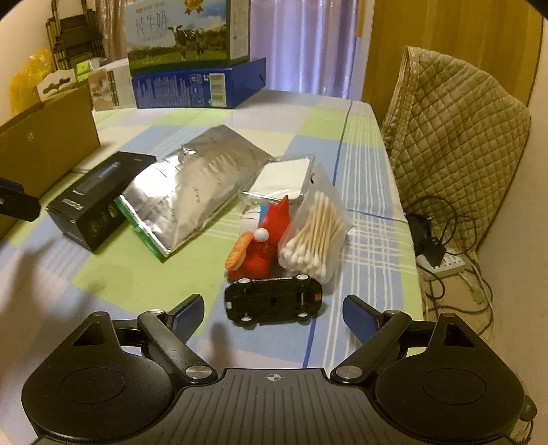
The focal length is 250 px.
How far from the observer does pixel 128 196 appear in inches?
8.63

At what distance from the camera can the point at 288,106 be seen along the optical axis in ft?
1.643

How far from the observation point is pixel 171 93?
0.484 meters

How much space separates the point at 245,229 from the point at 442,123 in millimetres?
572

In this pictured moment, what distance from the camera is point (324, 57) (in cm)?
111.3

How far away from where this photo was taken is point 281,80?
130.4cm

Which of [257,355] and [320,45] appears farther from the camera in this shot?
[320,45]

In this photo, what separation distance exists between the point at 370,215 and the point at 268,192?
11.4 centimetres

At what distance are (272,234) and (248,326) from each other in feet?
0.224

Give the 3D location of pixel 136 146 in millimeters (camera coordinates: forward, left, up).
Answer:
(375, 236, 154)

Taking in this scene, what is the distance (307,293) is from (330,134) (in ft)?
1.077

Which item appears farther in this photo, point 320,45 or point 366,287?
point 320,45

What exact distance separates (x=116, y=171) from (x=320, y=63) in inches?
52.18

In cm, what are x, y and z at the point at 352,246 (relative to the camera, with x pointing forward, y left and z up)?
(23.1, -7.3, -0.9)

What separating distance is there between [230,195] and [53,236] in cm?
23.0

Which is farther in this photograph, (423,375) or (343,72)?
(343,72)

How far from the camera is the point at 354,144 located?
1.255ft

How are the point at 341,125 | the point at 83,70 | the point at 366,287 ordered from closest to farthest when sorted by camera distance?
the point at 366,287
the point at 341,125
the point at 83,70

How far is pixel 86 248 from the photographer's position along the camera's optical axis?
0.216 metres

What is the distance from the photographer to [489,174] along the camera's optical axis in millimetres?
495

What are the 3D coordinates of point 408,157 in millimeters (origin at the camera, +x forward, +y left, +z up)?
(549, -332, 196)

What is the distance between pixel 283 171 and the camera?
0.251 metres

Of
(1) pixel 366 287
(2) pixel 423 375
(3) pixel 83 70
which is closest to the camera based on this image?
(2) pixel 423 375
